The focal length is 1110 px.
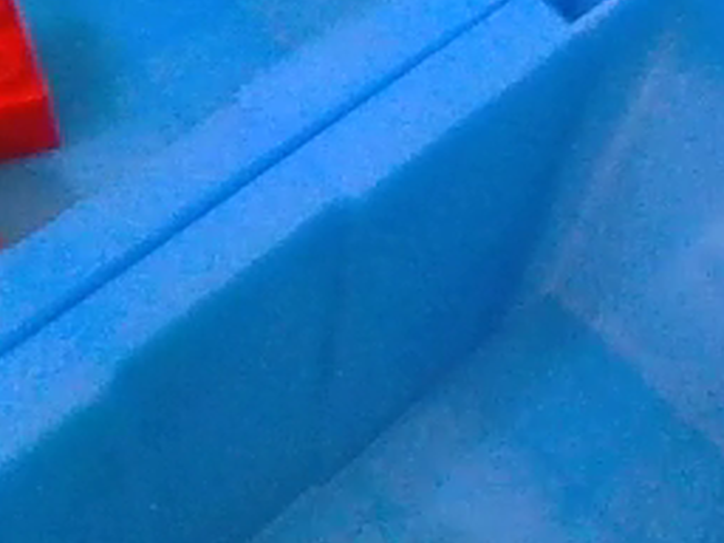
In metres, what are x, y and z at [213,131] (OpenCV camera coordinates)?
(-0.018, -0.018, 0.150)

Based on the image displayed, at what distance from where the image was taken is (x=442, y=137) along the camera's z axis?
0.16 m

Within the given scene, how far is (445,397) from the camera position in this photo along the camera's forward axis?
0.25m

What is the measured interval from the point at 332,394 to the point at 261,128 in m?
0.07

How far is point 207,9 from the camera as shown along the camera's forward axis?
29.3 centimetres

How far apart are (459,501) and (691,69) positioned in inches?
4.12

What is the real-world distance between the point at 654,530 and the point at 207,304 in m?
0.14

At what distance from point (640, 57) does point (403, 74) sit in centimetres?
5.5

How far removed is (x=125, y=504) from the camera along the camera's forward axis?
163 mm

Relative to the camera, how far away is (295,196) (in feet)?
0.48

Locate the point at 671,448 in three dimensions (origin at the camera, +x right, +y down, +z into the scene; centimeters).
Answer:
(7.1, 4.0, 24.6)

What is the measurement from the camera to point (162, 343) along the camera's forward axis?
0.14m

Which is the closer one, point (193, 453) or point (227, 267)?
point (227, 267)

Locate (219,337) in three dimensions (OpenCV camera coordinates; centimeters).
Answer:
(-1.8, 0.9, 14.8)

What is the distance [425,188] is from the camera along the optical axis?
0.17m

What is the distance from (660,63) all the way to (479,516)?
0.10 meters

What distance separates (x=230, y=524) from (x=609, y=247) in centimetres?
9.7

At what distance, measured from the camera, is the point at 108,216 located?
14.3 centimetres

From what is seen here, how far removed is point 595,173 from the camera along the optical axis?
8.71 inches
